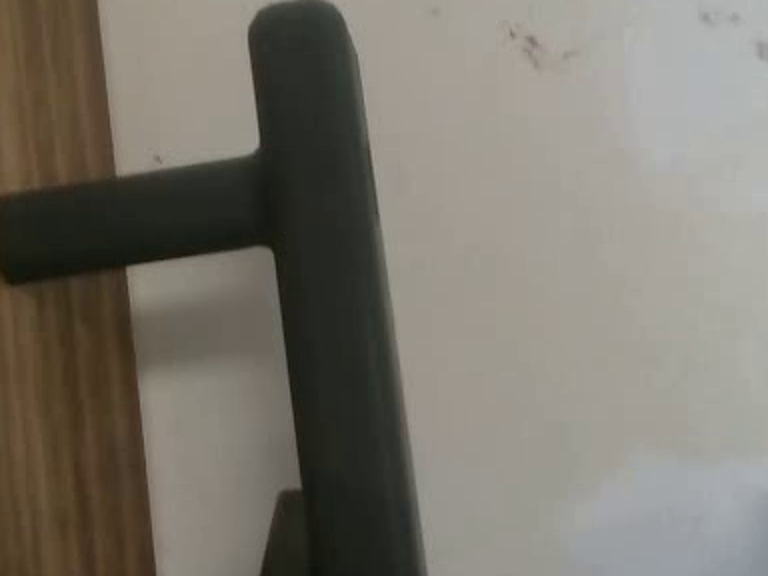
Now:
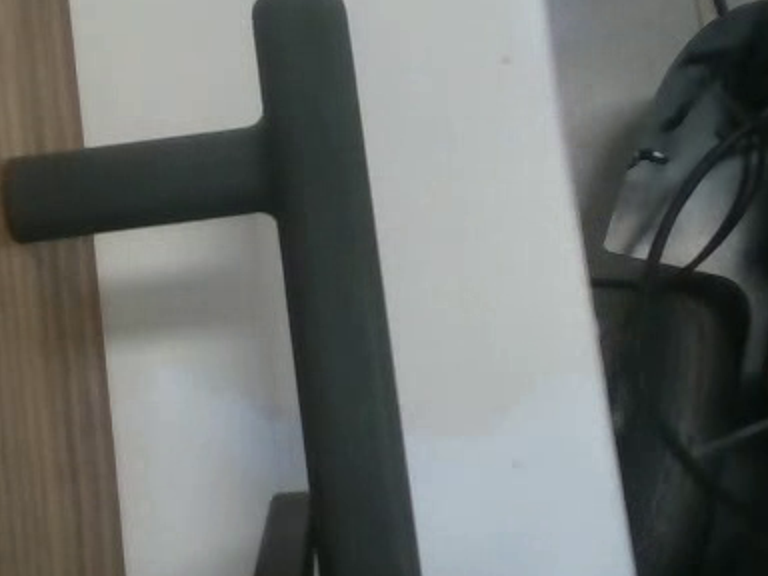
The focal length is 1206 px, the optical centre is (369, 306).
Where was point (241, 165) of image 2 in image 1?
moved
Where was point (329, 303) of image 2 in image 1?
moved
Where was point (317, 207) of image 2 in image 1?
moved
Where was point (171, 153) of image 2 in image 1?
moved
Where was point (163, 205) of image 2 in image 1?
moved
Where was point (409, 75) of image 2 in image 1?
out of view
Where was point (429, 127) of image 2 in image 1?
out of view
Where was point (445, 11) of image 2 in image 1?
out of view
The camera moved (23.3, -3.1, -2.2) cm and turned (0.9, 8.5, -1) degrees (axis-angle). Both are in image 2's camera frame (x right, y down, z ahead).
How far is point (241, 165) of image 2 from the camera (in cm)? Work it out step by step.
In image 1: it moved, so can't triangulate
Depth by eye: about 16.7 cm
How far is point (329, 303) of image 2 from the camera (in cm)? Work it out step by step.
In image 1: it moved, so can't triangulate
Depth by eye: about 15.7 cm
